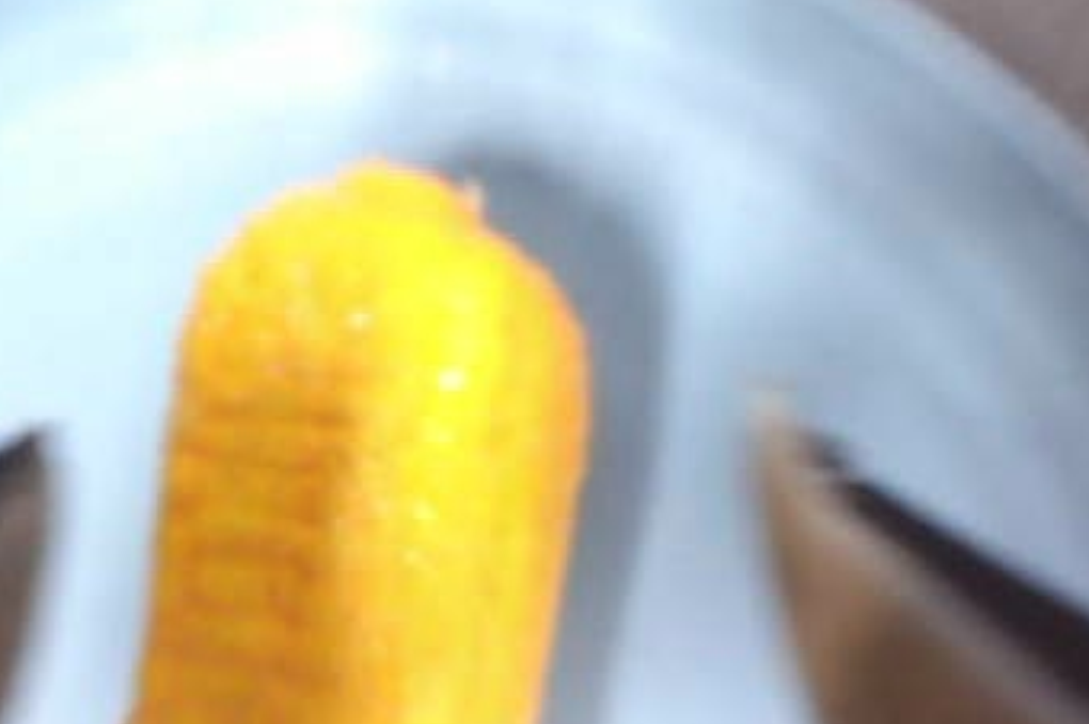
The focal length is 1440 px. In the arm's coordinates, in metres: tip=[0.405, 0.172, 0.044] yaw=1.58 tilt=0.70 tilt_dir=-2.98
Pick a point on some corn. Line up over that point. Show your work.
Corn: pixel (360, 603)
Spot straight below the gripper: (412, 460)
Error right in the image ≈ -0.003 m
Error up in the image ≈ -0.013 m
Image right, in the arm's axes = (cos(yaw), sin(yaw)) = (cos(1.58), sin(1.58)) = (-0.009, 1.000)
Image up, in the arm's axes = (-sin(yaw), cos(yaw)) = (-1.000, -0.009)
Move = error right · image right + error up · image up = -0.003 · (-0.009, 1.000) + (-0.013) · (-1.000, -0.009) = (0.013, -0.003) m
New position = tip + move = (0.405, 0.172) + (0.013, -0.003) = (0.418, 0.169) m
Distance to move = √(0.013² + (-0.003)²) = 0.013 m
Lined up already (within 0.02 m)? 0.013 < 0.02, so yes
